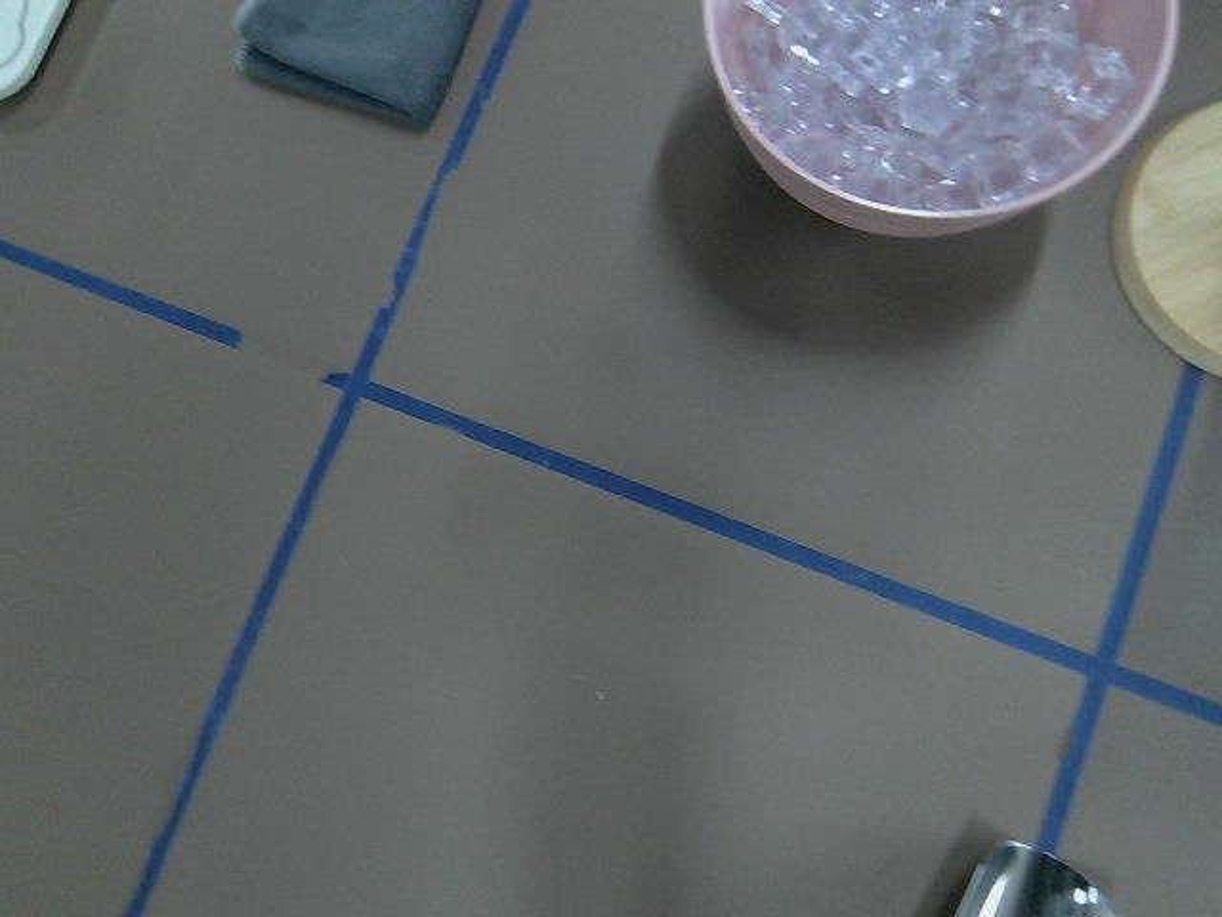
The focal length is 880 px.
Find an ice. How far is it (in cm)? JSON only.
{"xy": [919, 104], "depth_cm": 42.5}
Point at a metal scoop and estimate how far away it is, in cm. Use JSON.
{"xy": [1020, 879], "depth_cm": 40.2}
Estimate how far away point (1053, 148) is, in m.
0.40
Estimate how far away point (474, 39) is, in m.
0.50
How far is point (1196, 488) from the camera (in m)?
0.43
